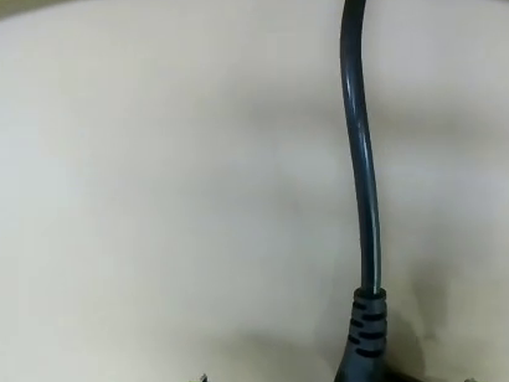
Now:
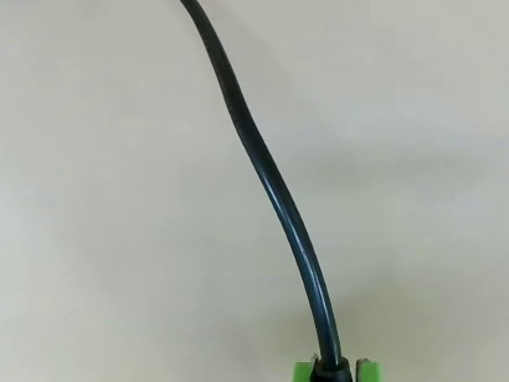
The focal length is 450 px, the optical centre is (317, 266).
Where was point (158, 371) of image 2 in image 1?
out of view
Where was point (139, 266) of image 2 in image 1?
out of view
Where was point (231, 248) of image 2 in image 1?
out of view
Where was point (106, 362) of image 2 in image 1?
out of view
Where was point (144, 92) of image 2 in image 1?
out of view
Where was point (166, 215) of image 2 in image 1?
out of view
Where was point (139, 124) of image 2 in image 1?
out of view
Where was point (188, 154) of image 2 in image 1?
out of view
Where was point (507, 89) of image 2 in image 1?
out of view
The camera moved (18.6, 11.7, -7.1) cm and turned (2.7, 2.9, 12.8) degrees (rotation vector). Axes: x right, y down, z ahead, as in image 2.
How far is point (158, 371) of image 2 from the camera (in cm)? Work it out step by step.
In image 1: out of view, so can't triangulate
Depth ≈ 27.4 cm
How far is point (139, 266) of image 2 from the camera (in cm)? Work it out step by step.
In image 1: out of view, so can't triangulate
Depth ≈ 26.1 cm
